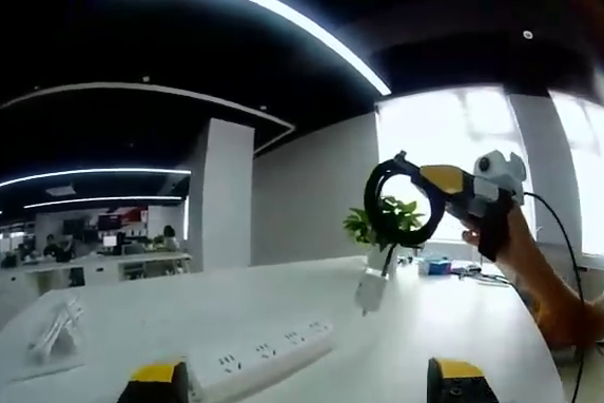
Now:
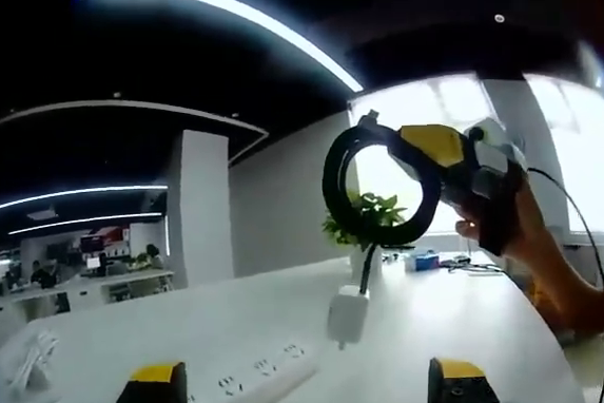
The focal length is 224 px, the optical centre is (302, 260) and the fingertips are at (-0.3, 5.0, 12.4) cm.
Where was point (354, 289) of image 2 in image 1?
[376, 272]
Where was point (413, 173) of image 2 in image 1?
[427, 195]
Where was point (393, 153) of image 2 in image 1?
[414, 182]
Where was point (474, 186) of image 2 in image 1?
[471, 208]
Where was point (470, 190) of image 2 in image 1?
[467, 210]
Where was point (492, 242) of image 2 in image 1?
[490, 251]
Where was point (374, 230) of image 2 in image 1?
[394, 232]
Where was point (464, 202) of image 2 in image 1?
[467, 216]
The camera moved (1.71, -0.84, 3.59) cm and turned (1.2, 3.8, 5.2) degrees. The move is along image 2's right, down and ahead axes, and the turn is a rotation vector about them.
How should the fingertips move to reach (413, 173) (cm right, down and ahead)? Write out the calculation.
In image 1: (427, 195)
Lens distortion: too large to triangulate
Depth by eye ≈ 14.2 cm
Right of the camera ≈ 8.3 cm
Down from the camera ≈ -6.5 cm
Offset = (right, down, depth) - fingertips = (8.3, -6.5, 14.2) - (-0.3, 5.0, 12.4) = (8.6, -11.5, 1.8) cm
Between the fingers? no
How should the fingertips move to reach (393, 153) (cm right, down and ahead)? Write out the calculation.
In image 1: (414, 182)
Lens distortion: too large to triangulate
Depth by eye ≈ 13.9 cm
Right of the camera ≈ 6.7 cm
Down from the camera ≈ -7.8 cm
Offset = (right, down, depth) - fingertips = (6.7, -7.8, 13.9) - (-0.3, 5.0, 12.4) = (7.0, -12.8, 1.5) cm
Between the fingers? no
